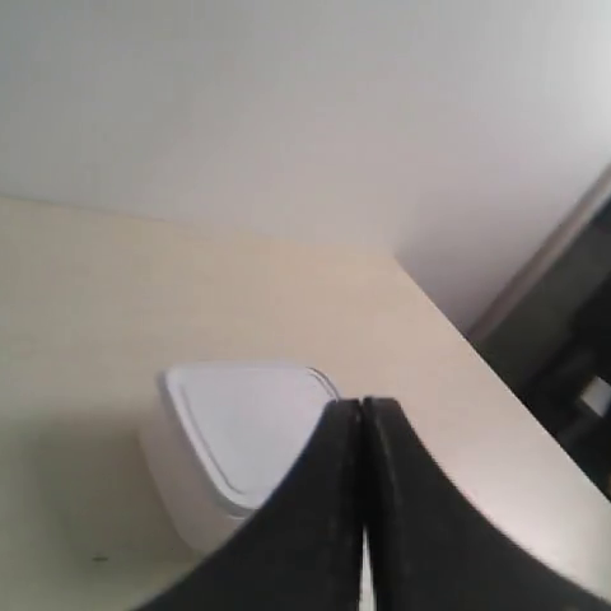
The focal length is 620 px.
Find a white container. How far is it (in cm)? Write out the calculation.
Pixel: (233, 425)
Opposite edges: (166, 509), (264, 363)
Size in the image = sqrt((264 - 166)^2 + (509 - 363)^2) = 176 px
Physical size ≈ 14.4 cm
Distance from the camera = focal length * physical size / size in the image = 620 * 14.4 / 176 = 50.7 cm
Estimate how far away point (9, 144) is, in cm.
60.4
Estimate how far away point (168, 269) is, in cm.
70.6
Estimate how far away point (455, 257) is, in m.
1.314
